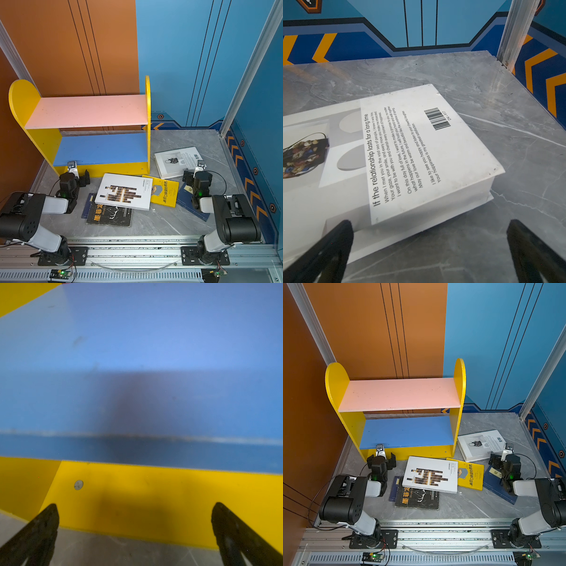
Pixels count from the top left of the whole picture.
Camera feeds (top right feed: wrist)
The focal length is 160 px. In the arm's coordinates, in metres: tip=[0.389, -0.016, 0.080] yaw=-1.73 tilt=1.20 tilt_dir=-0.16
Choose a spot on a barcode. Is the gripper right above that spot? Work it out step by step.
Barcode: at (437, 119)
Spot straight below the gripper: (427, 250)
Gap right in the picture ≈ 0.012 m
Gap up in the picture ≈ 0.113 m
Picture right, in the arm's axes = (cos(yaw), sin(yaw)) = (cos(-1.73), sin(-1.73)) = (-0.159, -0.987)
Picture up, in the arm's axes = (-sin(yaw), cos(yaw)) = (0.987, -0.159)
Move = gap right * picture right + gap up * picture up = 0.012 * (-0.159, -0.987) + 0.113 * (0.987, -0.159) = (0.110, -0.030) m
New position = tip + move = (0.389, -0.016) + (0.110, -0.030) = (0.499, -0.046) m
Distance to move = sqrt(0.110^2 + (-0.030)^2) = 0.114 m
Lined up (within 0.02 m)? 0.114 >= 0.02, so no
